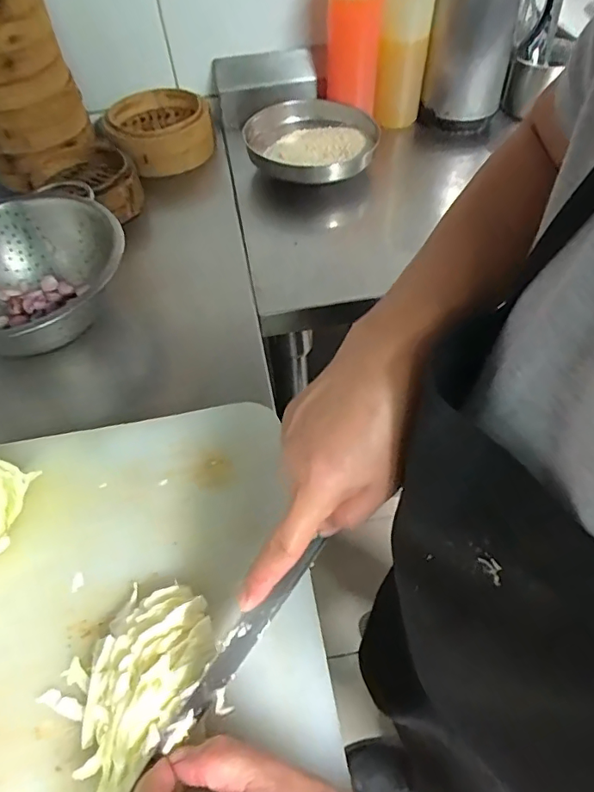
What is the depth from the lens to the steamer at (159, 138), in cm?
79.7
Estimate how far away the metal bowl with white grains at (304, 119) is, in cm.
79.2
